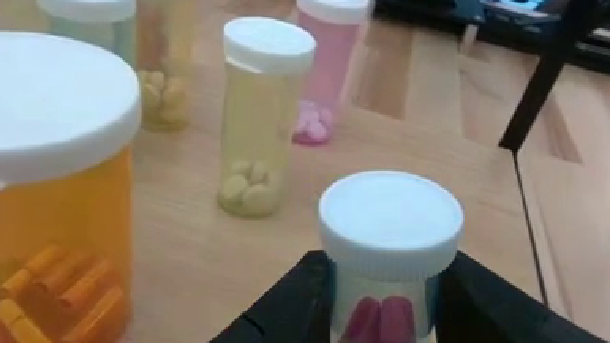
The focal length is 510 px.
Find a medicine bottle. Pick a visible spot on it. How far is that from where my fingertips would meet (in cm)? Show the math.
Where the fingertips would meet: pixel (378, 274), depth ≈ 11.0 cm
Medicine bottle: pixel (267, 46), depth ≈ 14.0 cm
Ahead = object depth - fingertip depth = 14.0 - 11.0 = 3.0 cm
Right of the fingertips ≈ -2.7 cm
Down from the fingertips ≈ -5.7 cm
Distance = √(ahead² + right² + down²) = √(3.0² + (-2.7)² + (-5.7)²) = 7.0 cm
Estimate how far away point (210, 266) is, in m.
0.15
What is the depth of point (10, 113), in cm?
8.3
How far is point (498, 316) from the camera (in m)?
0.07
